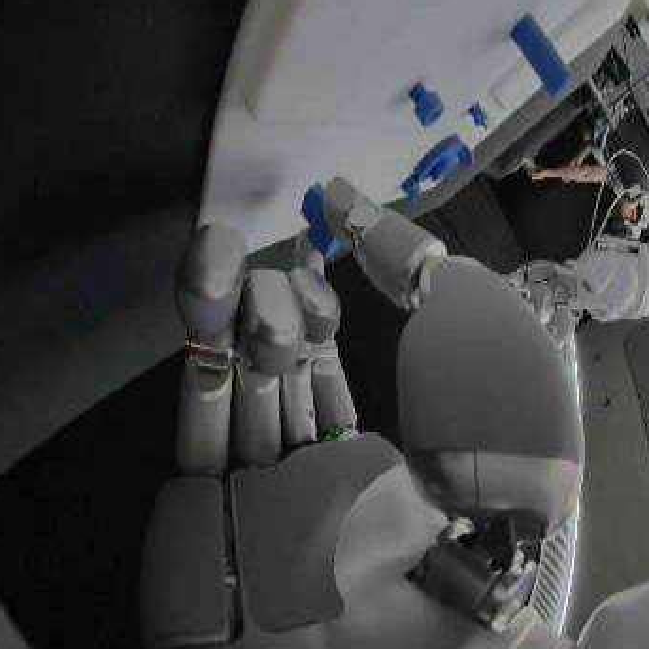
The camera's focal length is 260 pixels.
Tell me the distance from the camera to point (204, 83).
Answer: 6.3 centimetres
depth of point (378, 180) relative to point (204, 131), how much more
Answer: 13.2 centimetres
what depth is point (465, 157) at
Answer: 24.6 centimetres
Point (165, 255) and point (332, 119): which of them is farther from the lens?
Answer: point (165, 255)
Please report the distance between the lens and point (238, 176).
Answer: 10.4 centimetres
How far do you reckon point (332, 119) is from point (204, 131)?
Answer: 5.0 centimetres
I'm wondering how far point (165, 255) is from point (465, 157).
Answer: 31.2 centimetres
